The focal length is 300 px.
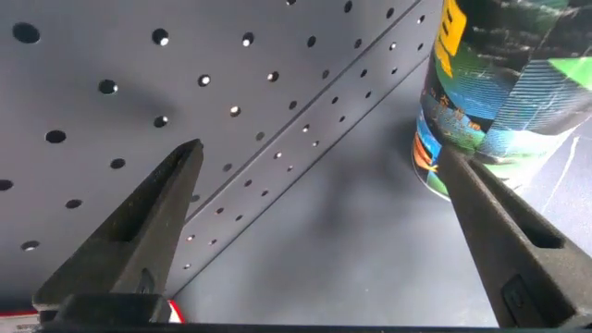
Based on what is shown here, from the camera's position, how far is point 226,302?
202mm

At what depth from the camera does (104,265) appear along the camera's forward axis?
7.0cm

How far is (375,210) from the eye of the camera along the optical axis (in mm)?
195

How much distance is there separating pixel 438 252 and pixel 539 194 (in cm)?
6.5

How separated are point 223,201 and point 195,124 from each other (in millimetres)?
61

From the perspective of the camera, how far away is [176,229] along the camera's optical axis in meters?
0.100

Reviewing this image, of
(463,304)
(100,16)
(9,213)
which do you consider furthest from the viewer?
(463,304)

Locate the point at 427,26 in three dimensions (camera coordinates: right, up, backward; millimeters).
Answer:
(87, 95, -200)

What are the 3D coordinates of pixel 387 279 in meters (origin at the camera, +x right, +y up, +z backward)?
(0.053, -0.065, -0.178)

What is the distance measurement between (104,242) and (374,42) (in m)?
0.166

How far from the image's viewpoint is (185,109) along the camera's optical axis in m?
0.133

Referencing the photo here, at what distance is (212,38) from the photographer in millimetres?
120

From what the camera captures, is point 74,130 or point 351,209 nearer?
point 74,130

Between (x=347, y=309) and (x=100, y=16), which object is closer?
(x=100, y=16)

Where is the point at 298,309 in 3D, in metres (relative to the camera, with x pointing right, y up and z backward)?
(0.001, -0.086, -0.187)

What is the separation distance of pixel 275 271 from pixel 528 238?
5.86 inches

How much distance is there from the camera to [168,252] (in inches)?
3.73

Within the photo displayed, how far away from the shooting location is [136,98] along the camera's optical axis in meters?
0.117

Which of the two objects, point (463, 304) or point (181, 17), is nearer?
point (181, 17)

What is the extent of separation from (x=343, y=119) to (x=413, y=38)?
0.227 feet

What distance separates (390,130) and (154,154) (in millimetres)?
150

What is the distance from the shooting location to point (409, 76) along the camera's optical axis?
0.220 metres

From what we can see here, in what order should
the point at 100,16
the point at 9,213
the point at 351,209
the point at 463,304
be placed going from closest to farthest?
1. the point at 100,16
2. the point at 9,213
3. the point at 463,304
4. the point at 351,209
